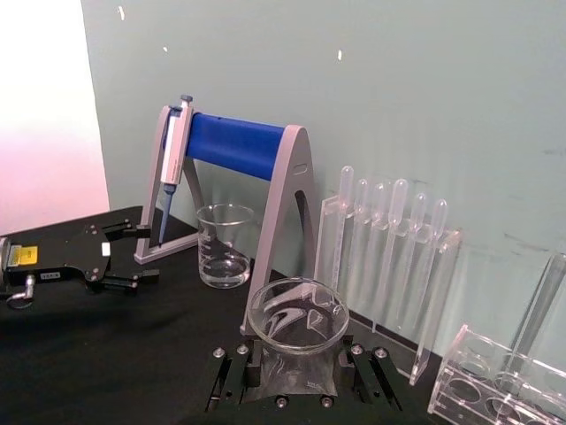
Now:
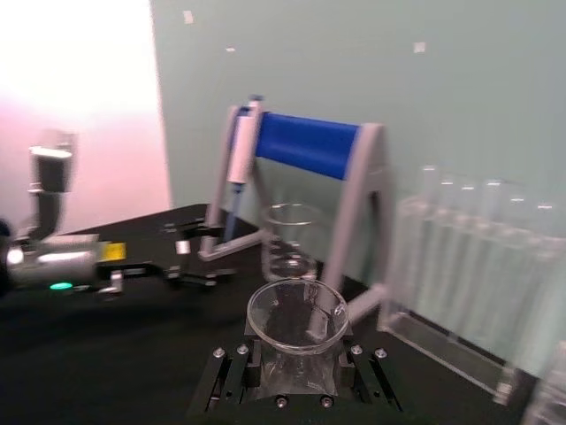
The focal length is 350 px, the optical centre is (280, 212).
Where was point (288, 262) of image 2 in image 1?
[226, 262]
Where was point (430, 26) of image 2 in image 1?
[347, 37]
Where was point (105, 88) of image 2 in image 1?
[30, 83]
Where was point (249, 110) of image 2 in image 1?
[181, 110]
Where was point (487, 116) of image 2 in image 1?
[398, 122]
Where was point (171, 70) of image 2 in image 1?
[104, 67]
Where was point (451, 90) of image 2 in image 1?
[367, 97]
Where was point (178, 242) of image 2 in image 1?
[102, 244]
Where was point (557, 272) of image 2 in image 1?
[457, 262]
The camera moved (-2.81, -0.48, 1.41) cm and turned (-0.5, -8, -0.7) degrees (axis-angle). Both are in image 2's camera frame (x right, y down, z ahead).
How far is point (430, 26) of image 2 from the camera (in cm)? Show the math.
Same point in image 1: (347, 37)
Lens distortion: small
Corrected for the turn = (347, 37) rotated by (0.5, 8, 0.7) degrees = (402, 28)
Disparity in x = 402 - 430 = -28 px
Pixels from centre = 402 - 280 = 122 px
Depth = (focal length * move right - pixels from centre * move ahead) / disparity = (350 * (-2.81) - 122 * 1.41) / (-28) = (-983.5 - 172.02) / (-28) = -1155.52 / (-28) = 41.3 cm
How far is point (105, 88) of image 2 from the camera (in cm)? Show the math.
Same point in image 1: (30, 83)
Lens distortion: small
Corrected for the turn = (30, 83) rotated by (0.5, 8, 0.7) degrees = (98, 88)
Disparity in x = 98 - 105 = -7 px, too small to triangulate
Depth ~ 93.9 cm
